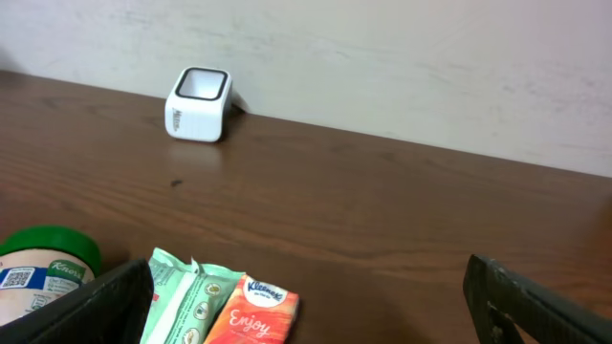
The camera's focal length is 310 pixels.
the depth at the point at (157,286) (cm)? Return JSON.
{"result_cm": 24}
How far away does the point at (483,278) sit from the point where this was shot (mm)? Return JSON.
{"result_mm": 86}
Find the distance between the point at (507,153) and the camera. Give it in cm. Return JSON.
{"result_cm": 58}
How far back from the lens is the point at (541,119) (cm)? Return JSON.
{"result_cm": 54}
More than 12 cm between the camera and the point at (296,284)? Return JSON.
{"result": true}
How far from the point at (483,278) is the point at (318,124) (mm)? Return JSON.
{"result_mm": 533}
